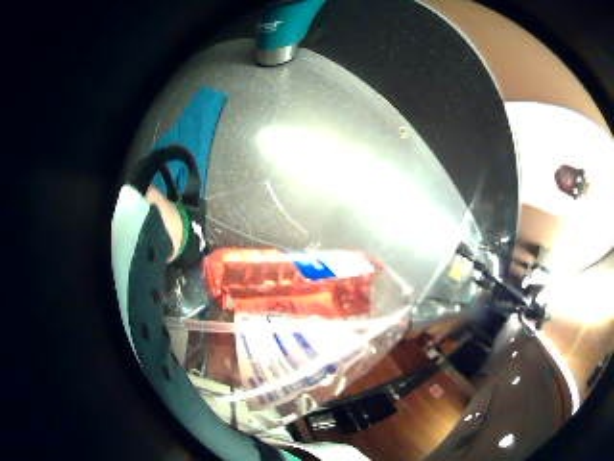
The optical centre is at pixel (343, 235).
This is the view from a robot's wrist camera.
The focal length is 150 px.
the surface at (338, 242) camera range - 289 mm.
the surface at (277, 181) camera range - 217 mm.
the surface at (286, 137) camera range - 198 mm.
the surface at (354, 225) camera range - 295 mm.
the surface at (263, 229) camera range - 234 mm.
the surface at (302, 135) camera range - 207 mm.
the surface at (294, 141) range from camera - 206 mm.
